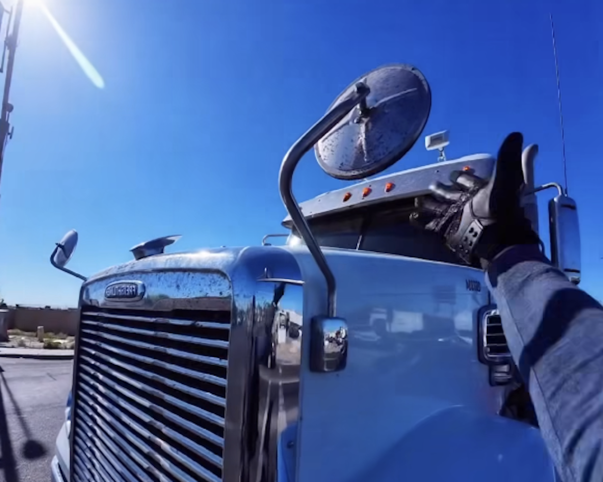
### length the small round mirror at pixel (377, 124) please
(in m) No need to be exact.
0.20 m

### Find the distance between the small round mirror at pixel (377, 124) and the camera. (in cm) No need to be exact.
90 cm

